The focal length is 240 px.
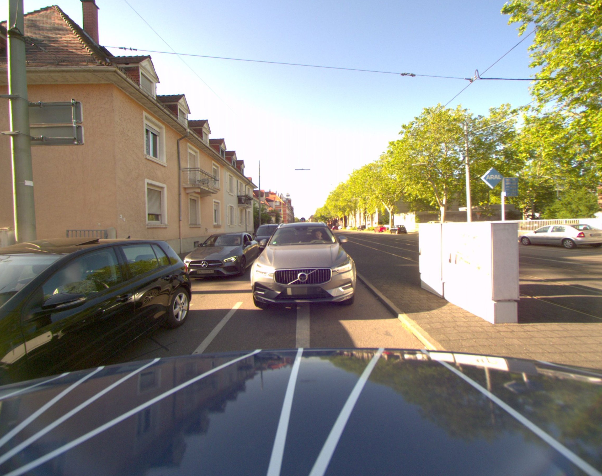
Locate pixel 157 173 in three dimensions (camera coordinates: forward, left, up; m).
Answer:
(11.85, 7.19, 3.22)

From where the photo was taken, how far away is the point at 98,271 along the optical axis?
2740 mm

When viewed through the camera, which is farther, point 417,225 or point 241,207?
point 417,225

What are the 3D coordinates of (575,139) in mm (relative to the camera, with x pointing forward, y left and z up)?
(12252, -14343, 5120)

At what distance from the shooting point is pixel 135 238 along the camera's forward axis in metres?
10.3

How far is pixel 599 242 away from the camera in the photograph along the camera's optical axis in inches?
520

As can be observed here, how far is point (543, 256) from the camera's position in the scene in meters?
10.7

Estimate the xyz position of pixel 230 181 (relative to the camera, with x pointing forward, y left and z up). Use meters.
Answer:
(24.57, 7.28, 5.88)

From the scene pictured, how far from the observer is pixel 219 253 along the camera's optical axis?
7.80 metres

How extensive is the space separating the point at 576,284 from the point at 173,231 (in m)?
15.7

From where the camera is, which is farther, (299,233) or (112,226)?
(112,226)

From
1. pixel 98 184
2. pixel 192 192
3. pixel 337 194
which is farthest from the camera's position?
pixel 337 194

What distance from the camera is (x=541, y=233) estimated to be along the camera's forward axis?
15475 millimetres

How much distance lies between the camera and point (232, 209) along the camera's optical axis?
24.8m

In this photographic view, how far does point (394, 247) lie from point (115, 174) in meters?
15.1

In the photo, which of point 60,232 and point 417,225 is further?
point 417,225

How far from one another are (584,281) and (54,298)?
34.2 feet

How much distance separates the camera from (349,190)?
59.0m

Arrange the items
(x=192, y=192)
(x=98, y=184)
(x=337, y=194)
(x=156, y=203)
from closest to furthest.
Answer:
(x=98, y=184), (x=156, y=203), (x=192, y=192), (x=337, y=194)

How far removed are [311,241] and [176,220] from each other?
9.87m

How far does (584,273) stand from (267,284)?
901cm

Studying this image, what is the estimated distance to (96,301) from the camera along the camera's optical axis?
2636 millimetres

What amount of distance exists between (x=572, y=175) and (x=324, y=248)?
181 ft
